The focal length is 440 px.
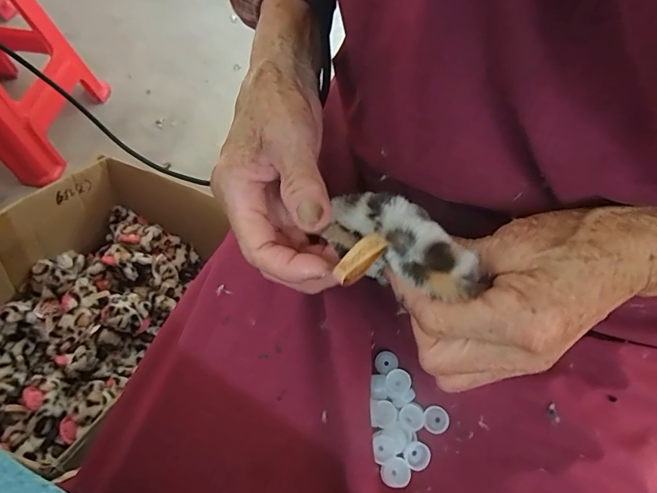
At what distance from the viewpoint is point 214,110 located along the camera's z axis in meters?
1.257

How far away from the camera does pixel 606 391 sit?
10.42 inches

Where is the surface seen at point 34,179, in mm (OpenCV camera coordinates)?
(-761, -172, 1130)

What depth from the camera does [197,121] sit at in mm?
1234

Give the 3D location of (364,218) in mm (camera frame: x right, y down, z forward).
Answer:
(18, -14, 226)

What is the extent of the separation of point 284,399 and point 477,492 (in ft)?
0.422

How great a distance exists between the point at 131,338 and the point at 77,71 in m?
0.763

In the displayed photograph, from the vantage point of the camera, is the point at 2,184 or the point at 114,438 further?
the point at 2,184

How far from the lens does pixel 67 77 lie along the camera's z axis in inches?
43.52

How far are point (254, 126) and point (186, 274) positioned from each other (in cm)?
74.4

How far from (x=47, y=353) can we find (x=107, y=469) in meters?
0.575

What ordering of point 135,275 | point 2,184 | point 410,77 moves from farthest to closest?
point 2,184 > point 135,275 > point 410,77

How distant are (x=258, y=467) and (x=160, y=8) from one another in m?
1.593

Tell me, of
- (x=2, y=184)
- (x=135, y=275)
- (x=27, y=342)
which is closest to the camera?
(x=27, y=342)

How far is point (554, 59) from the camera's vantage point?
16.8 centimetres

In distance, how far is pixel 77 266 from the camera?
2.711 feet

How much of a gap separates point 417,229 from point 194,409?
7.11 inches

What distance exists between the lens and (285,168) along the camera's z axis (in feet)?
0.760

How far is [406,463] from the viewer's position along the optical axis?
27.7cm

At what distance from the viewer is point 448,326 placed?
0.202 metres

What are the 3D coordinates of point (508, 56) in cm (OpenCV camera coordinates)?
(7.1, -7.4, 17.1)

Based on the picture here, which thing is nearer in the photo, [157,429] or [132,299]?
[157,429]
